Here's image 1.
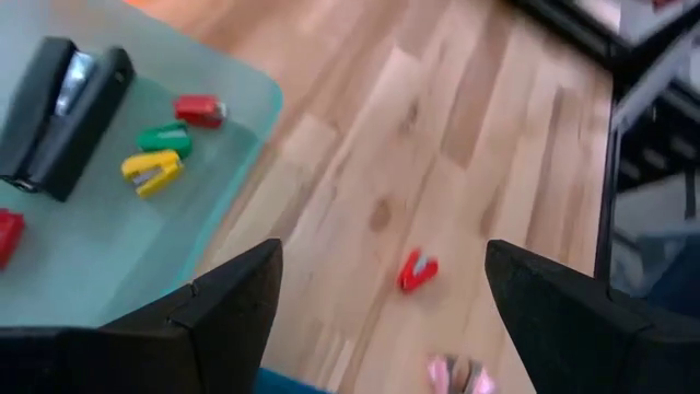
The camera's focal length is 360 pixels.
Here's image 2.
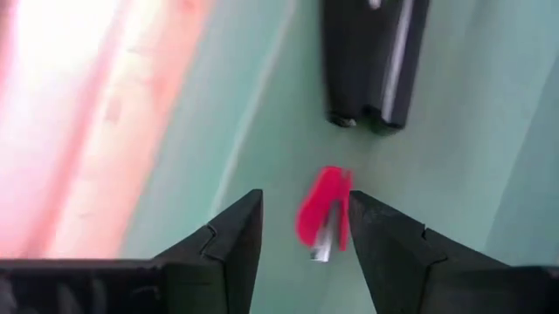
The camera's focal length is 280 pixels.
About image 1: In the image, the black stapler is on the left.
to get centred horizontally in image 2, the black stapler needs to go left.
